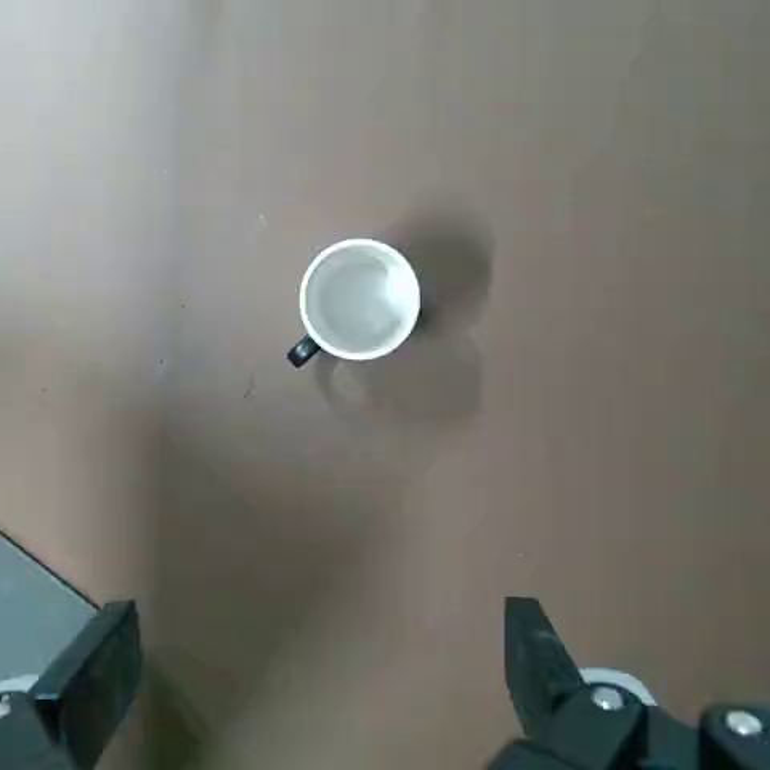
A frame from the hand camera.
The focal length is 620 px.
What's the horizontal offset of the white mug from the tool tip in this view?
Right 7 mm
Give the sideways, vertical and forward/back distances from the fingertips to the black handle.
Left 38 mm, up 45 mm, forward 366 mm
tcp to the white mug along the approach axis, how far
428 mm
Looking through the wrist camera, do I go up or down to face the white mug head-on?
Up
